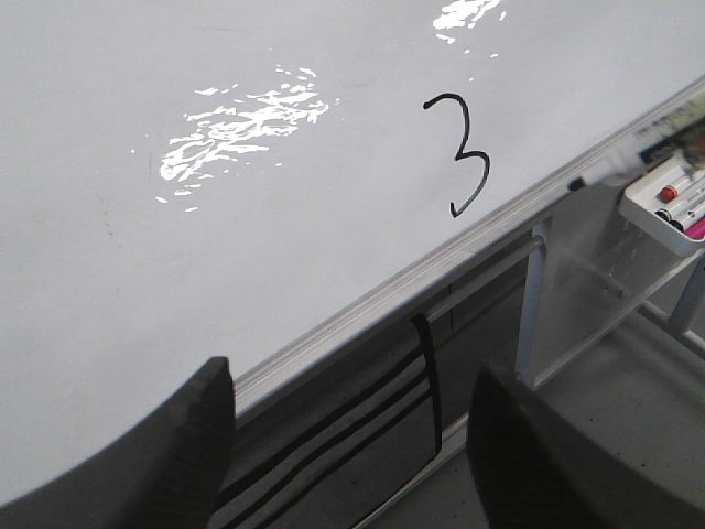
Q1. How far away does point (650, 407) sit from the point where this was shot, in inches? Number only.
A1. 43.1

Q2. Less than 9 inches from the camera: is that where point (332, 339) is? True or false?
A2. False

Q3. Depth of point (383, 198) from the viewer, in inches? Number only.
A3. 13.0

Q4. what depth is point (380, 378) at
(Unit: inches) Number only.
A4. 17.8

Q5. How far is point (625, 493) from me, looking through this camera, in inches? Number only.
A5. 2.7

